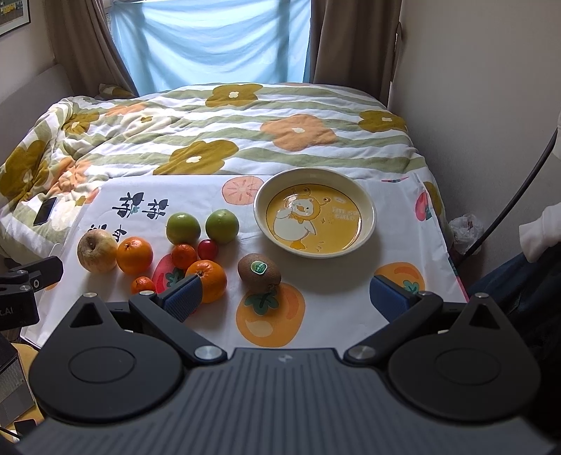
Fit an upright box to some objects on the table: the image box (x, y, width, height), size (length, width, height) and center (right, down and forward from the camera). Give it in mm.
pale yellow apple: [77, 229, 41, 44], [64, 63, 62], [-283, 51, 344] mm
brown kiwi: [237, 253, 44, 41], [55, 48, 37], [-29, 66, 354] mm
orange fruit: [116, 237, 37, 38], [56, 45, 48], [-219, 51, 355] mm
green fruit: [166, 212, 35, 33], [53, 35, 49], [-149, 9, 390] mm
green fruit: [205, 209, 34, 35], [47, 37, 44], [-88, 4, 398] mm
yellow bowl: [254, 168, 123, 90], [195, 174, 27], [62, -29, 440] mm

